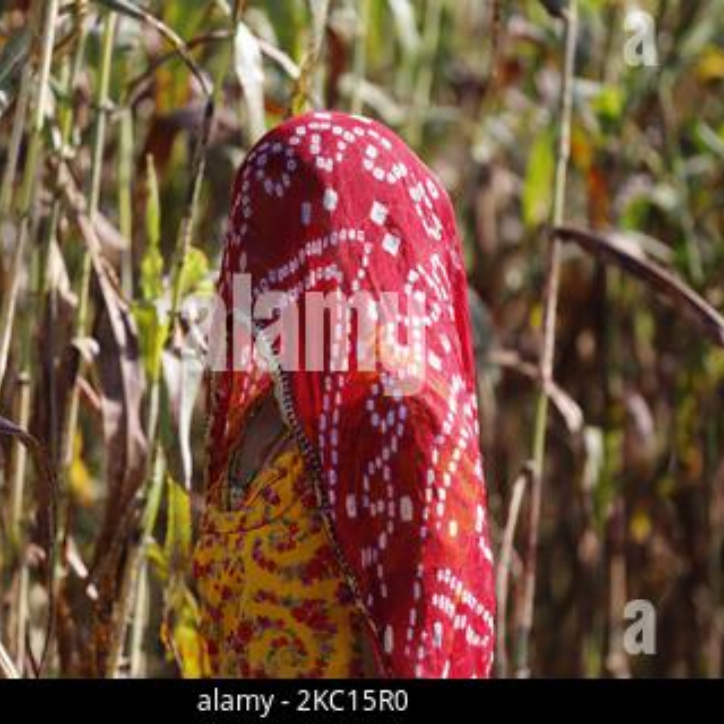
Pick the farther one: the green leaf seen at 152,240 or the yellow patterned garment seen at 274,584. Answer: the green leaf
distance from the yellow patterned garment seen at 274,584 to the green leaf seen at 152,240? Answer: 49.9 centimeters
